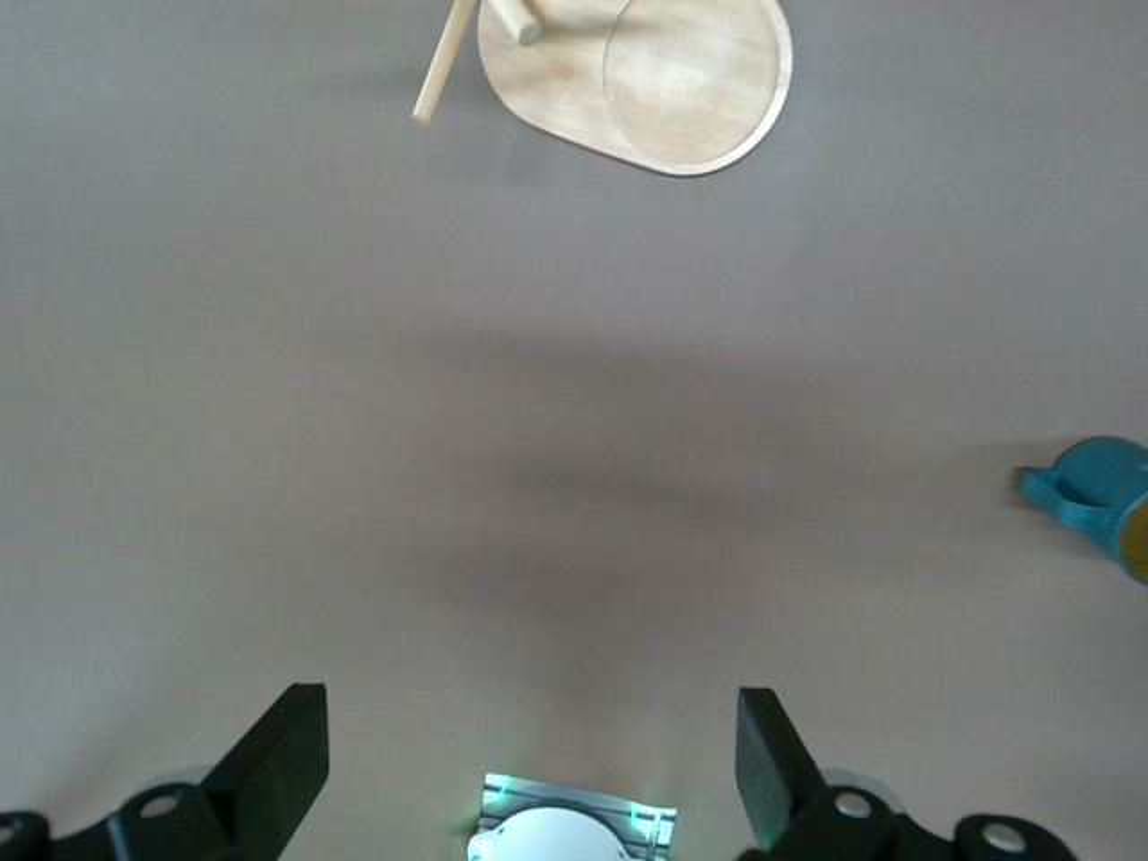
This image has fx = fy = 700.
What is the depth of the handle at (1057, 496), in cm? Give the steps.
Physical size ≈ 6.5 cm
Endpoints: (1024, 472), (1101, 529)
Size in the image = √((1101 - 1024)² + (529 - 472)²) = 96 px
Depth = focal length · physical size / size in the image = 700 · 6.5 / 96 = 47.4 cm
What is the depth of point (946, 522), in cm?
56.2
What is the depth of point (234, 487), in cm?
63.2
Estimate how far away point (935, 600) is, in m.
0.58
